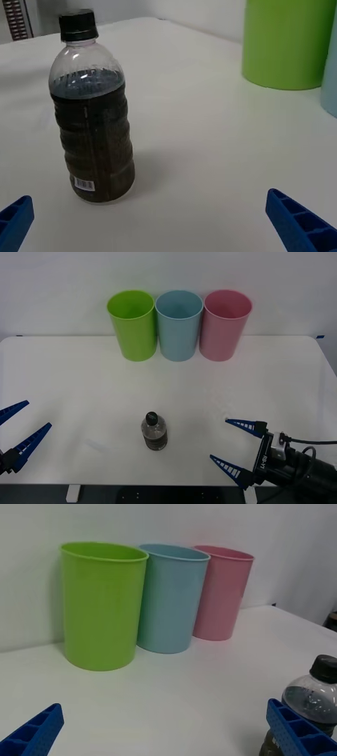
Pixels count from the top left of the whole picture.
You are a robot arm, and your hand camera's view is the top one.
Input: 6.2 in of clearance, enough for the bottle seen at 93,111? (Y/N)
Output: Y
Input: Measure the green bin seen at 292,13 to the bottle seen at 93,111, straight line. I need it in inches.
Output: 13.5 in
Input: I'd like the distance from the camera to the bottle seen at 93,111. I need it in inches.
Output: 10.6 in
